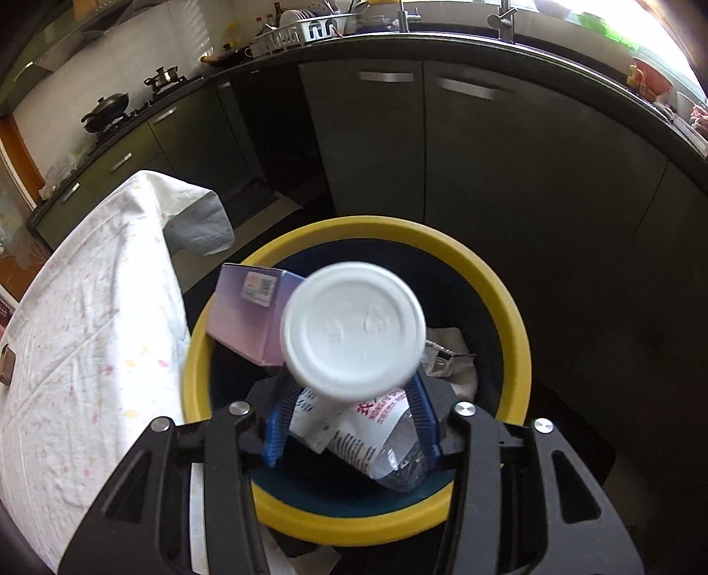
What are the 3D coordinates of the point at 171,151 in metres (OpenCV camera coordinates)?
(-0.933, -0.721, 1.054)

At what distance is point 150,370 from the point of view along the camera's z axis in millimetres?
135

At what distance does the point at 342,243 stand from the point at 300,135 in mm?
738

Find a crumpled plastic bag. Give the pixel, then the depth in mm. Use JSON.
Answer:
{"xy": [381, 442], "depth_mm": 137}

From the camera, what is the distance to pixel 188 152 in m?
1.126

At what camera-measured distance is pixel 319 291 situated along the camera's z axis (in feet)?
0.295

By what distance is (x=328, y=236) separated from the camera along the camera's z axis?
22.2cm

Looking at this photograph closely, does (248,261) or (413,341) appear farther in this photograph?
(248,261)

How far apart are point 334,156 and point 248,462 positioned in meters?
0.790

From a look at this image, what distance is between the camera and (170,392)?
0.144m

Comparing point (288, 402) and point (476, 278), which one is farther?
point (476, 278)

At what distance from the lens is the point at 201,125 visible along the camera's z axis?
42.42 inches

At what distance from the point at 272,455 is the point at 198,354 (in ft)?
0.444

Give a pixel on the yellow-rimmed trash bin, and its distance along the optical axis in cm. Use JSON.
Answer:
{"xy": [513, 319], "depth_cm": 14.7}

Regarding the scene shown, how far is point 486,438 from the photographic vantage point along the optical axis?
61 millimetres

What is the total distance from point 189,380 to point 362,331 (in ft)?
0.467

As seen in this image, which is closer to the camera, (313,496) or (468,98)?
(313,496)

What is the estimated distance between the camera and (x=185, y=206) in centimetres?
34.3

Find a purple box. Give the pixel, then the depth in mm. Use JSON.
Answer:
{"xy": [248, 314], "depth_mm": 153}

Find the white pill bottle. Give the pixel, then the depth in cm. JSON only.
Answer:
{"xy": [352, 330], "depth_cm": 8.9}

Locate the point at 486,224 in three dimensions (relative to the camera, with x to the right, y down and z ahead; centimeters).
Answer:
(26.0, -12.7, 46.6)
